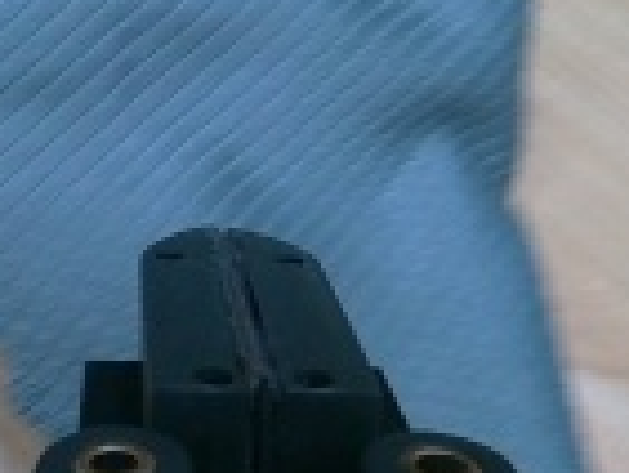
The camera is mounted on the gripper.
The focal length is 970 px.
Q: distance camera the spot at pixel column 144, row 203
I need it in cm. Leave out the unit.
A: 12.5
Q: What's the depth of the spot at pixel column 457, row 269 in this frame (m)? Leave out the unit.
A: 0.133
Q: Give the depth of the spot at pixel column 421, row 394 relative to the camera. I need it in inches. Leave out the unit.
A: 4.9
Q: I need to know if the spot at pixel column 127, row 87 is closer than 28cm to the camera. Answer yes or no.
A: yes
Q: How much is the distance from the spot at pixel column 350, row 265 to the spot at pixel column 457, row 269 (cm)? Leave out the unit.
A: 1.4
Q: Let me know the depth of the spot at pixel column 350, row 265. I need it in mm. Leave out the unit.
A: 131
